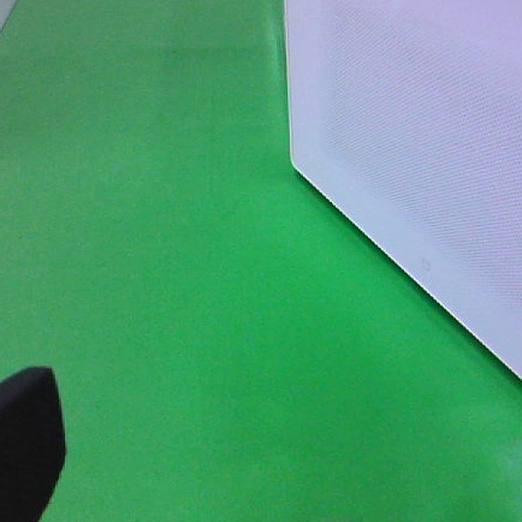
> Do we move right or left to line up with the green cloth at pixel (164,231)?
left
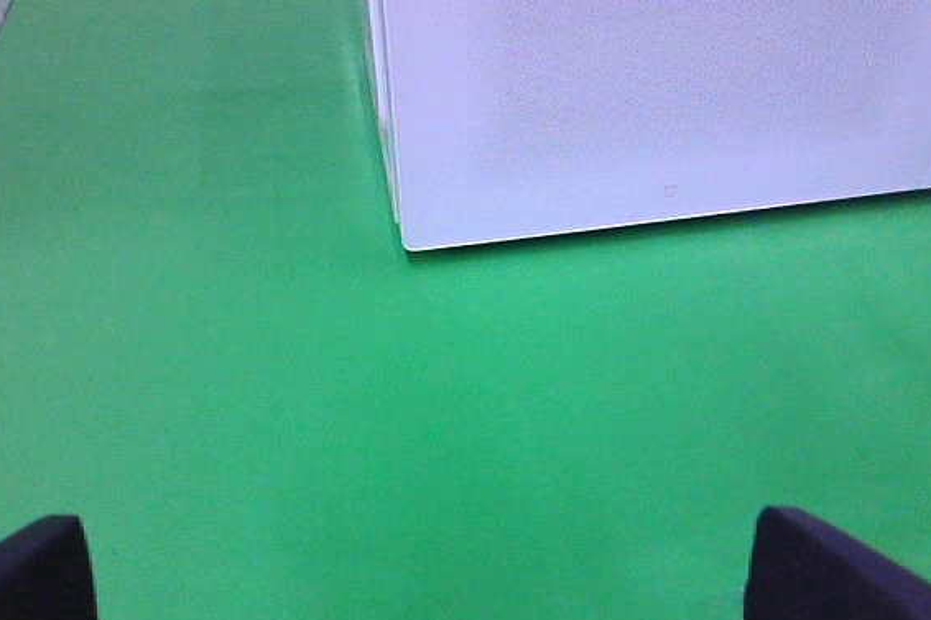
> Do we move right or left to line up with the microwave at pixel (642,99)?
right
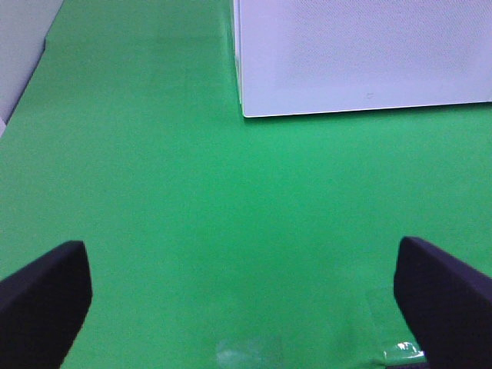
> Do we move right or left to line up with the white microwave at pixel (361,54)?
right
